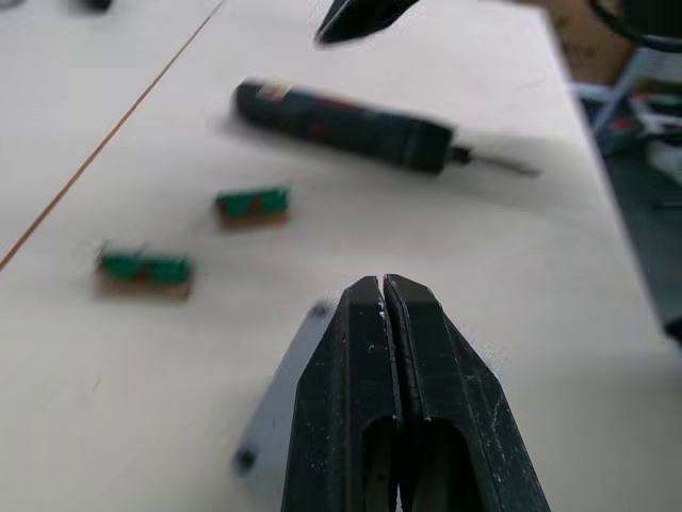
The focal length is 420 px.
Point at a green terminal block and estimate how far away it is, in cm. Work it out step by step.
Location: (263, 205)
Endpoints: (218, 209), (288, 204)
Apparent size = √((288 - 218)² + (209 - 204)²) = 70 px
Physical size ≈ 4.4 cm
Depth = focal length × physical size / apparent size = 420 × 4.4 / 70 = 26.4 cm
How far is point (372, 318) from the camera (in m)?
0.074
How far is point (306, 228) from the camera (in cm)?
27.6
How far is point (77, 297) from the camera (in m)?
0.231
